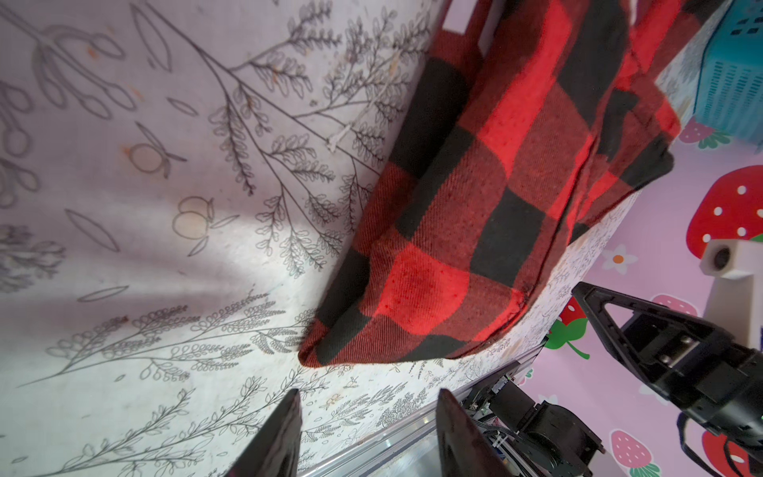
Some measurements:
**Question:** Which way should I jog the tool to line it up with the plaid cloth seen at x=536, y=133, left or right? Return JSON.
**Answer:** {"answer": "right"}

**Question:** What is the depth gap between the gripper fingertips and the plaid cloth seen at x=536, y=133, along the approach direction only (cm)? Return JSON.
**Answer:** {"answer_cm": 5.3}

